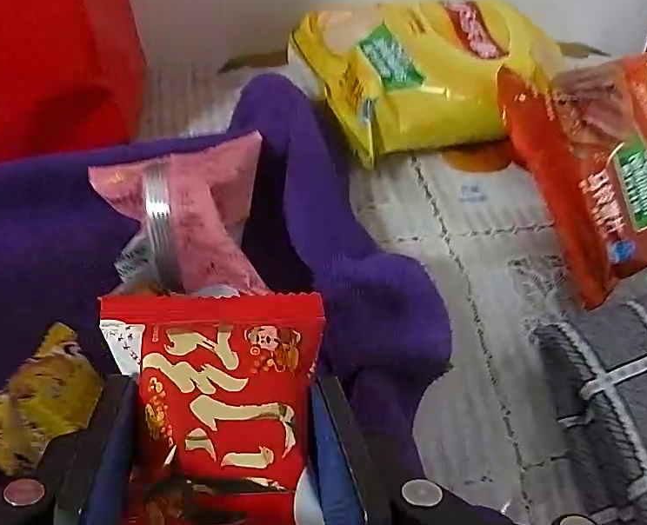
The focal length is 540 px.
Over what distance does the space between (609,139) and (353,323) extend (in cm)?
15.8

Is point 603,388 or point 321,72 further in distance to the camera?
point 321,72

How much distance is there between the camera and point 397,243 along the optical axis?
25.9cm

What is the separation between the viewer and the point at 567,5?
0.383 meters

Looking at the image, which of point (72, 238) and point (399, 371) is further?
point (72, 238)

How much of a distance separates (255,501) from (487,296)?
0.172 m

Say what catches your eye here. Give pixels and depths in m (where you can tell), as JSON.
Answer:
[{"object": "yellow chip bag", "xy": [420, 72], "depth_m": 0.264}, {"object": "orange chip bag", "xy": [629, 159], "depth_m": 0.230}, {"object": "red snack packet", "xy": [220, 420], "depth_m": 0.102}, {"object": "pink wrapped snack", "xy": [196, 220], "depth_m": 0.193}, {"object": "yellow packet", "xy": [30, 402]}]

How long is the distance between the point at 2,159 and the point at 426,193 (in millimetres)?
233

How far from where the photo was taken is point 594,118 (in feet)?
0.763

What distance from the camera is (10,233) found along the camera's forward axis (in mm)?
243

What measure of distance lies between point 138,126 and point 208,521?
0.877ft

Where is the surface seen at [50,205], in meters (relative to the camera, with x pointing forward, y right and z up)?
(0.244, -0.137, 0.029)

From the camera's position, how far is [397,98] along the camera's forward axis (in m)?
0.259

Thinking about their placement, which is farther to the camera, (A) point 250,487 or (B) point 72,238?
(B) point 72,238

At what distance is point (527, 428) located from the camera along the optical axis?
20.3 cm

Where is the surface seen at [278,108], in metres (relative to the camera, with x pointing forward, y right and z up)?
(0.254, -0.020, 0.075)

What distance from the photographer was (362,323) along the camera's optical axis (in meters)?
0.189

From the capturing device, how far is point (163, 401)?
0.102 metres
